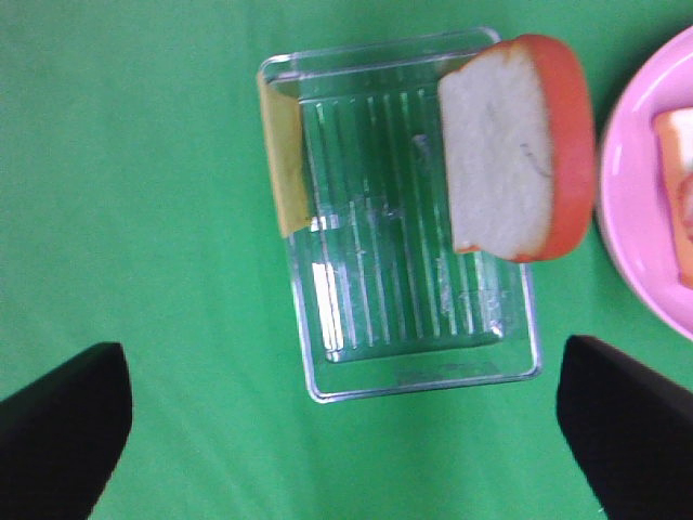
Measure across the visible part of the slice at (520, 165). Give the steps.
Actual span ≈ 9.7 cm
Edge pixels: (509, 41), (530, 260)
Apparent span = √((530 − 509)² + (260 − 41)²) = 220 px
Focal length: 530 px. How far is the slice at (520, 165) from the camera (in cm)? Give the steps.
Depth = focal length × actual span ÷ apparent span = 530 × 9.7 ÷ 220 = 23.4 cm
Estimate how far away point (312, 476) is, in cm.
35.8
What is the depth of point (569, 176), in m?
0.209
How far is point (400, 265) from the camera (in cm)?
34.8
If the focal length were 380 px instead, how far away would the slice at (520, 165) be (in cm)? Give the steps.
Depth = focal length × actual span ÷ apparent span = 380 × 9.7 ÷ 220 = 16.8 cm
